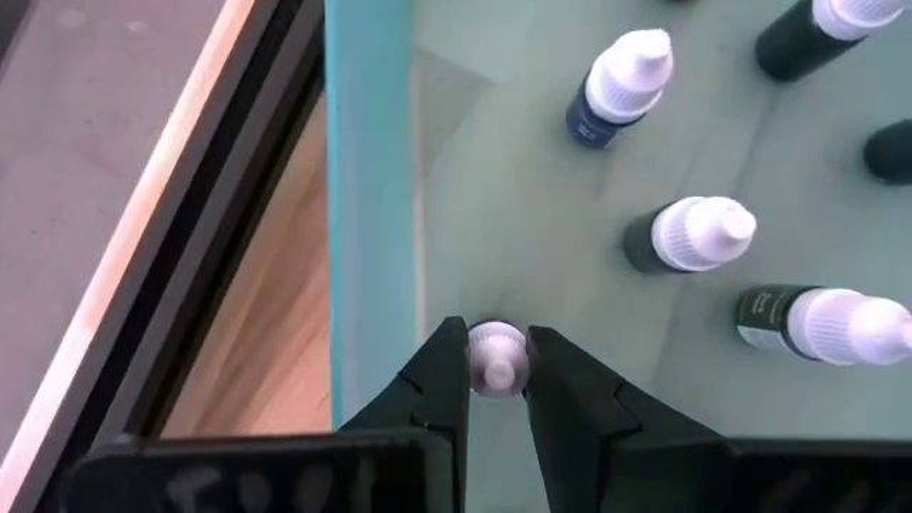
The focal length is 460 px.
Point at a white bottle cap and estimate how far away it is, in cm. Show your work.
Pixel: (499, 358)
Opposite edges: (498, 322), (498, 396)
Span in the image = 396 - 322 = 74 px
True span: about 1.6 cm
Distance = focal length * true span / span in the image = 460 * 1.6 / 74 = 9.9 cm
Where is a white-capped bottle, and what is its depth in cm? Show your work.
Pixel: (837, 327)
Opposite edges: (821, 361), (827, 287)
Span in the image = sqrt((827 - 821)^2 + (361 - 287)^2) = 74 px
True span: about 1.7 cm
Distance = focal length * true span / span in the image = 460 * 1.7 / 74 = 10.6 cm
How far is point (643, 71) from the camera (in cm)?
10.5
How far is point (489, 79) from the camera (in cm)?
14.2
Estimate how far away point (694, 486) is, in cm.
4.3
